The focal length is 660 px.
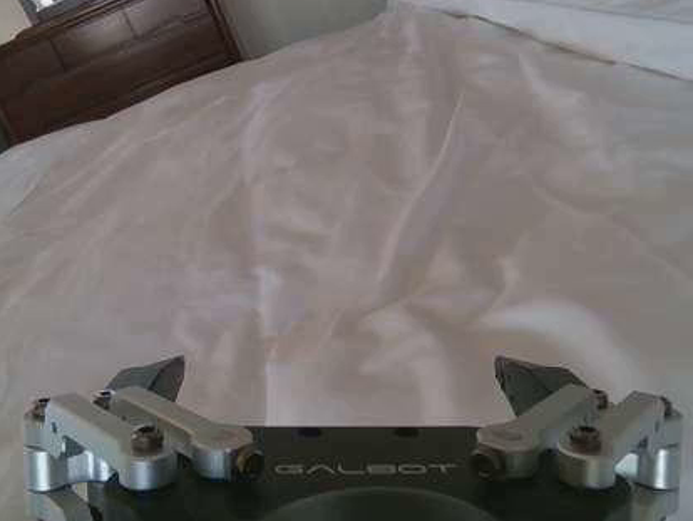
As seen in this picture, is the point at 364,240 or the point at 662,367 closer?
the point at 662,367

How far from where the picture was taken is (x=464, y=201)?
51.9cm

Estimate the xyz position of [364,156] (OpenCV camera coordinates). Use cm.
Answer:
(1.8, -10.6, 66.8)

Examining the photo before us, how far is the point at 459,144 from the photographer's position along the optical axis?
2.012ft

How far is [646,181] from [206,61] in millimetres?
2762

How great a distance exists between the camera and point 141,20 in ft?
9.244

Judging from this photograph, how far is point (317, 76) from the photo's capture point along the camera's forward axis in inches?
39.02

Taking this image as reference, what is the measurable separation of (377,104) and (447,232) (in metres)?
0.343

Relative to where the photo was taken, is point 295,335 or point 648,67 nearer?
point 295,335

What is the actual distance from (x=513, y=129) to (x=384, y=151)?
127 millimetres

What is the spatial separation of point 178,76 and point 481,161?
264.9cm

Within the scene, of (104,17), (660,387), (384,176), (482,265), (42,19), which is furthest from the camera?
(42,19)

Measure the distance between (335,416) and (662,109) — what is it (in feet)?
1.229

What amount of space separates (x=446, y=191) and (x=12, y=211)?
71.2 centimetres

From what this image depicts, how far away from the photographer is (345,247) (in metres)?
0.531

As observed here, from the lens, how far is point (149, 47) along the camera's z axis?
286.9cm

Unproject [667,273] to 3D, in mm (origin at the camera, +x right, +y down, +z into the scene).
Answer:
(168, 7, 353)

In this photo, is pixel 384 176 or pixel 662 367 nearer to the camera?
pixel 662 367

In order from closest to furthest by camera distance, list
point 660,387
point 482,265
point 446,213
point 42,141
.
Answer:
point 660,387
point 482,265
point 446,213
point 42,141

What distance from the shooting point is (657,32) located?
584 millimetres

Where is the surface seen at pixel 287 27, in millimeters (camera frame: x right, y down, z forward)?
(-311, -1221, 3360)

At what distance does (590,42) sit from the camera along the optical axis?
0.700 m

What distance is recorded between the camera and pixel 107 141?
3.882 feet
